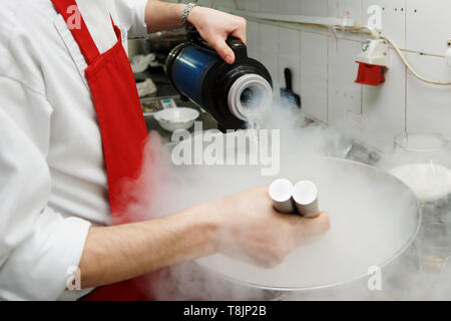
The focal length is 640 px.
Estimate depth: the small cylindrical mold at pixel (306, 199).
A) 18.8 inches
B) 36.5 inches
B
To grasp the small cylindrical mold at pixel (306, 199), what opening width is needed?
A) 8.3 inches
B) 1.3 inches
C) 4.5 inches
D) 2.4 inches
B
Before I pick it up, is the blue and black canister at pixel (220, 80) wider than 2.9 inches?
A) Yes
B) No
A
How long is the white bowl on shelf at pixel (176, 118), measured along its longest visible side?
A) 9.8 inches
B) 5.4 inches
B
